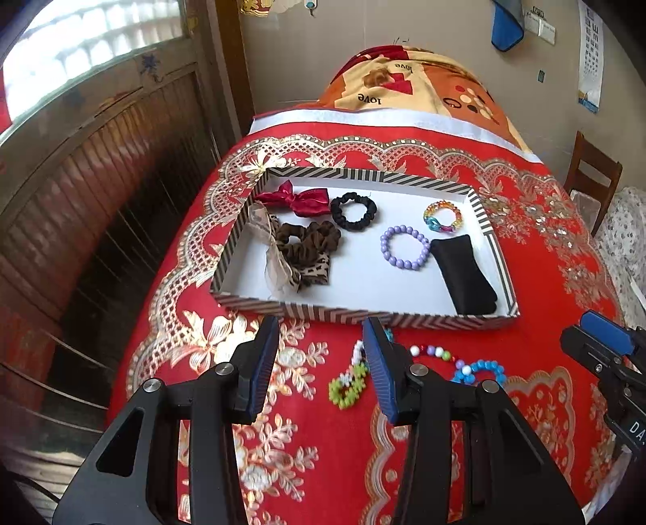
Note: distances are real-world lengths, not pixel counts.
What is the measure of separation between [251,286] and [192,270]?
9.4cm

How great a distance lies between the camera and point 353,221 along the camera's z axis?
12.43 inches

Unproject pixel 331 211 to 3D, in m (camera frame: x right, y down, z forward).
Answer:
(0.014, -0.067, 0.307)

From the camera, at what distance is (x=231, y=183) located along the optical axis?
0.41m

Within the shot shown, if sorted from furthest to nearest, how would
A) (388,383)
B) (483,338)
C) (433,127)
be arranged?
(433,127), (483,338), (388,383)

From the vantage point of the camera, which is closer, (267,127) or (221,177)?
(221,177)

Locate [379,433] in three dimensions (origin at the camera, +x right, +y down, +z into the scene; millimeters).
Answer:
(53, 151, 181)

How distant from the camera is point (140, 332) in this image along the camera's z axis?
0.24 meters

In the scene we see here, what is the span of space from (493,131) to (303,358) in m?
0.61

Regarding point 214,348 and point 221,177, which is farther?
point 221,177

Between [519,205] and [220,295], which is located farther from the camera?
[519,205]

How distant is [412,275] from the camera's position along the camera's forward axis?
277 millimetres

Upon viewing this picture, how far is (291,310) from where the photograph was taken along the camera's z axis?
232 millimetres

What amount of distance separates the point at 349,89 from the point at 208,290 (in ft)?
1.71

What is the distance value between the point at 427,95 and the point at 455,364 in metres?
0.55

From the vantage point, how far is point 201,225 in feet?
1.14

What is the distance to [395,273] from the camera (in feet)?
0.92

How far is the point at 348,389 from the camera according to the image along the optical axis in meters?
0.21

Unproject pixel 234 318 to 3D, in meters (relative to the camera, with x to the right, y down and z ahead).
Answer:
(-0.092, 0.058, 0.256)

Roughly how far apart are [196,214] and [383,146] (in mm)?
346

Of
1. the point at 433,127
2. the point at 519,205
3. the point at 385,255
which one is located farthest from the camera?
the point at 433,127

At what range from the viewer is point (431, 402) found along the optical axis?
0.06 m

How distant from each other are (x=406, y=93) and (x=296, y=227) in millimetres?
435
